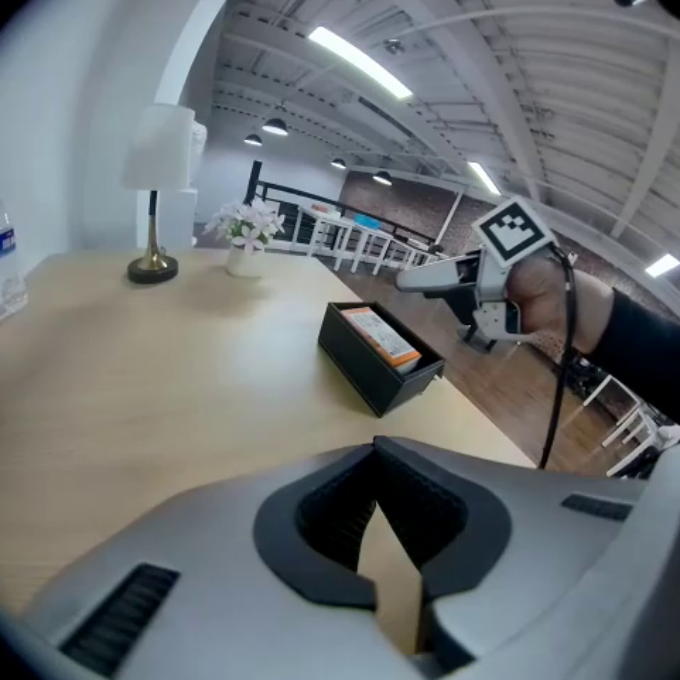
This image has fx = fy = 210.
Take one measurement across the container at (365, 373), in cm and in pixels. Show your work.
Actual size ≈ 15.3 cm
Opposite edges: (343, 374), (404, 325)
Size in pixels = √((404 − 343)² + (374 − 325)²) = 78 px
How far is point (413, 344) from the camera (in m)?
0.40
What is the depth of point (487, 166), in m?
3.12
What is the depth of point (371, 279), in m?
3.40
